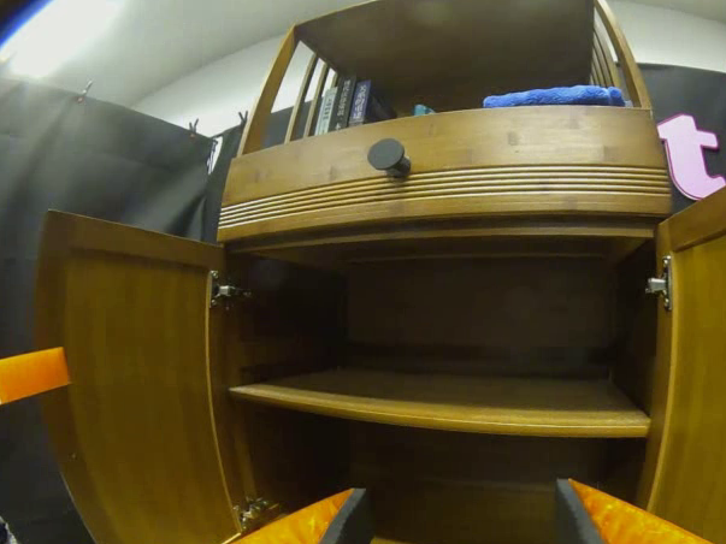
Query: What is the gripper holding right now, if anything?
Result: Nothing
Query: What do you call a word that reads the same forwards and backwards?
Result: A palindrome
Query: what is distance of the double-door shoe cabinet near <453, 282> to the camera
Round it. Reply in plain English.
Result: The image puts the double-door shoe cabinet near <453, 282> at a depth of 78 centimeters.
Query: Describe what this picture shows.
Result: A robot gripper faces a wooden cabinet with its two doors open and an empty shelf inside, below a drawer with a dark knob and a top shelf holding books and a blue cloth.
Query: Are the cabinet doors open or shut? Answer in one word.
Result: Open
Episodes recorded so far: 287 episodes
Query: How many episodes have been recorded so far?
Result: 287 episodes
